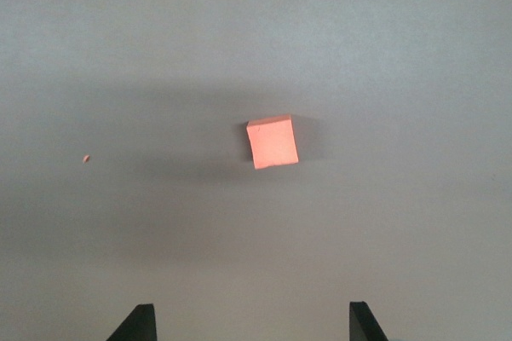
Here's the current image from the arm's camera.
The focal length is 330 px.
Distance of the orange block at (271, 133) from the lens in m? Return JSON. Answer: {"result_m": 0.451}
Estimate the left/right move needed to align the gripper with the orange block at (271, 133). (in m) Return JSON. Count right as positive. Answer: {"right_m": 0.009}
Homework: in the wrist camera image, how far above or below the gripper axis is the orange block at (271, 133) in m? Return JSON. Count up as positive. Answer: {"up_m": 0.100}
